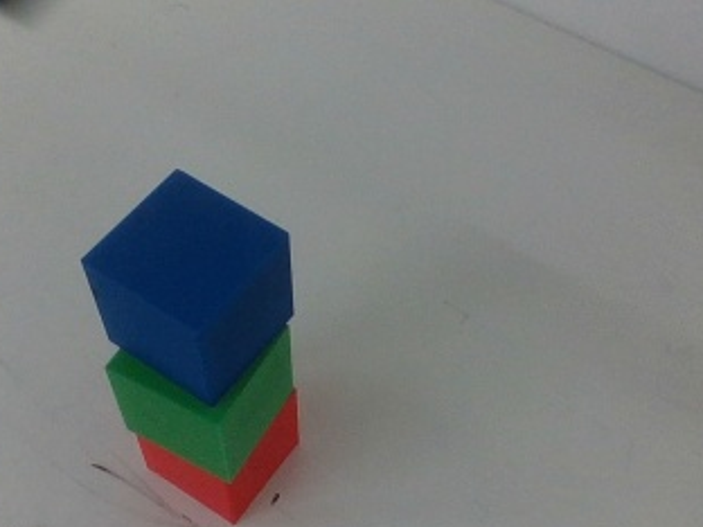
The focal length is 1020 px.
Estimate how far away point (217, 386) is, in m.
0.368
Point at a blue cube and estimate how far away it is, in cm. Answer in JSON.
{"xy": [188, 266], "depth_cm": 34.4}
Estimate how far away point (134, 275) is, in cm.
34.3
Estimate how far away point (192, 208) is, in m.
0.355
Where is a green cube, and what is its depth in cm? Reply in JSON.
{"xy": [203, 431], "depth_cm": 38.5}
